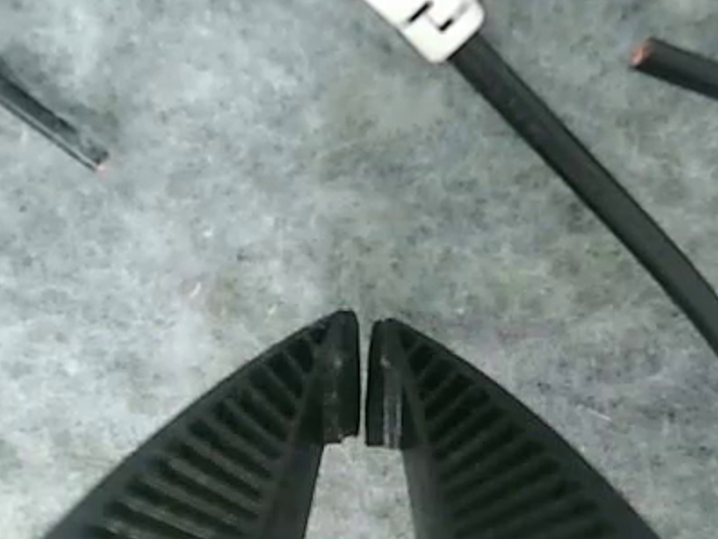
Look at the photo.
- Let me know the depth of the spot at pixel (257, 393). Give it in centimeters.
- 11 cm
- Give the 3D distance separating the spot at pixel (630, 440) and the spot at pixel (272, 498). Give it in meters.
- 0.07 m
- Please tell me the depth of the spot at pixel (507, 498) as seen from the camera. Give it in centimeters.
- 9 cm
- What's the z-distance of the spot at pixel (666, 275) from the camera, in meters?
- 0.11 m
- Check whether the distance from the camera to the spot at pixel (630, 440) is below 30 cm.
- Yep
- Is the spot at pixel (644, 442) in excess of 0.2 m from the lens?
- Nope
